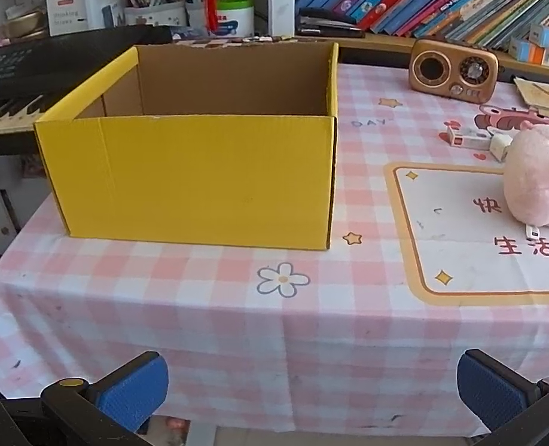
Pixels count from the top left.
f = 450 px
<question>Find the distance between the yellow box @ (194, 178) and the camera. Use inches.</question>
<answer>approx. 13.0 inches</answer>
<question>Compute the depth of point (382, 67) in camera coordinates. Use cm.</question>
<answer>approx. 79.9 centimetres</answer>
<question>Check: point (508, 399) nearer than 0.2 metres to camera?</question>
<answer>yes</answer>
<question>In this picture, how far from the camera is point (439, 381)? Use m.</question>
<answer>approx. 0.339 metres</answer>
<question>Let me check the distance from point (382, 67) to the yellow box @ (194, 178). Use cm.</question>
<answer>approx. 59.9 centimetres</answer>
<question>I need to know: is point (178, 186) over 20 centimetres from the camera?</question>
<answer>yes</answer>
